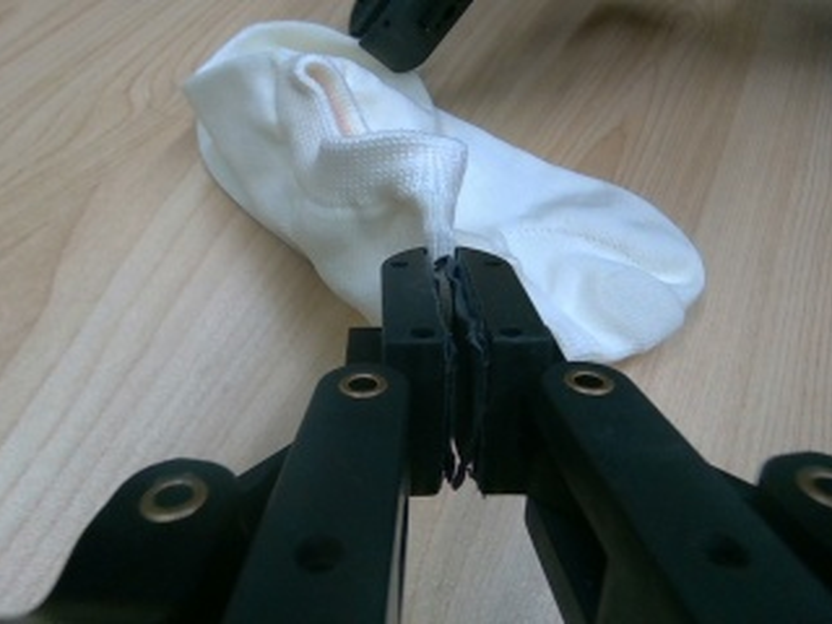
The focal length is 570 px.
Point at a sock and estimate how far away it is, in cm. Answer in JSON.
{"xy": [370, 175], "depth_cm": 12.2}
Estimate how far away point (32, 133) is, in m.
0.19
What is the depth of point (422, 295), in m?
0.10
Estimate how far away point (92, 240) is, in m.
0.17
